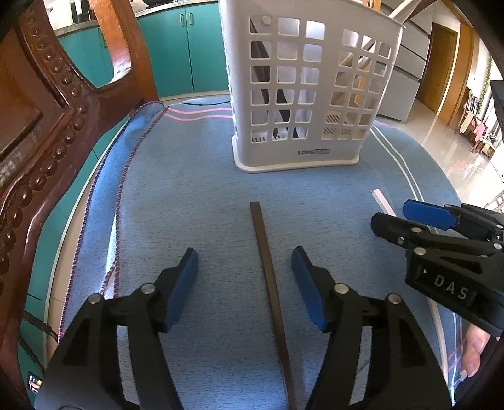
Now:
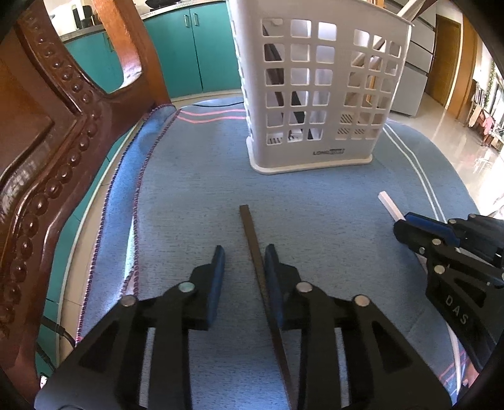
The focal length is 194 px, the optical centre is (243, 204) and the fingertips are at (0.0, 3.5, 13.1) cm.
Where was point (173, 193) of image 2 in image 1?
[156, 189]
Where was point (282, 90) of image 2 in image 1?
[268, 87]
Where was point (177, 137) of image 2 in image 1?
[163, 135]
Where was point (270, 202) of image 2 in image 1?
[253, 201]
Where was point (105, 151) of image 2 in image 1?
[91, 145]
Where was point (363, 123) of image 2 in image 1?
[350, 123]
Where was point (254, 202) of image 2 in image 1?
[236, 200]
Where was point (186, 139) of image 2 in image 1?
[172, 136]
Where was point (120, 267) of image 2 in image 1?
[102, 263]
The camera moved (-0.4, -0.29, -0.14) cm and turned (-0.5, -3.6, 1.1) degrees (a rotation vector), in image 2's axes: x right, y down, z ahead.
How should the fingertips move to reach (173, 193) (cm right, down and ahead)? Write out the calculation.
Same point in image 1: (156, 189)
Lens distortion: small
Corrected for the turn = (156, 189) rotated by (0.5, 3.6, -1.1) degrees = (170, 189)
Disparity in y = 189 - 193 = -4 px, too small to triangulate
Depth by eye ≈ 15.5 cm
Right of the camera ≈ -5.9 cm
Down from the camera ≈ -0.9 cm
Offset = (right, down, depth) - fingertips = (-5.9, -0.9, 15.5) - (0.0, 3.5, 13.1) = (-5.9, -4.4, 2.4) cm
If I closed now, would that point be between the fingertips? no
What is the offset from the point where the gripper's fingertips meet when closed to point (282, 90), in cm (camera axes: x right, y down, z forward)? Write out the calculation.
Same point in image 1: (268, 87)
Lens distortion: too large to triangulate
Depth by eye ≈ 11.2 cm
Right of the camera ≈ 2.6 cm
Down from the camera ≈ -7.6 cm
Offset = (right, down, depth) - fingertips = (2.6, -7.6, 11.2) - (0.0, 3.5, 13.1) = (2.6, -11.1, -1.9) cm
If I closed now, would that point be between the fingertips? no
